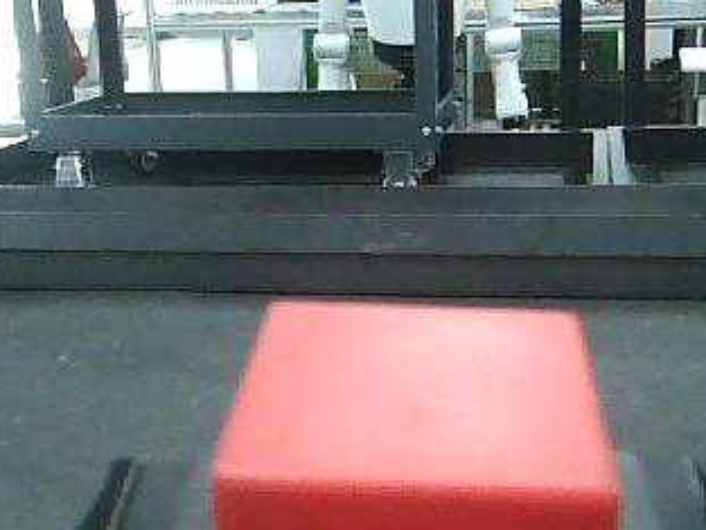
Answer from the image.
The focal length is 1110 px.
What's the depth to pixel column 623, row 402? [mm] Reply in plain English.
Relative to the camera, pixel column 623, row 402 sits at a depth of 786 mm.
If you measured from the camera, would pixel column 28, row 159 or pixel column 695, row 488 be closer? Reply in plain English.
Of pixel column 695, row 488 and pixel column 28, row 159, the one nearer the lens is pixel column 695, row 488.
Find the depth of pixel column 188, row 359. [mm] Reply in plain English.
Pixel column 188, row 359 has a depth from the camera of 913 mm.
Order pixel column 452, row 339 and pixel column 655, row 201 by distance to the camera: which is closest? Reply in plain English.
Weighing pixel column 452, row 339 against pixel column 655, row 201 for camera distance, the nearer is pixel column 452, row 339.
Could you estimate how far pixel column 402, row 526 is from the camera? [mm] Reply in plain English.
From the viewpoint of this photo, pixel column 402, row 526 is 88 mm away.
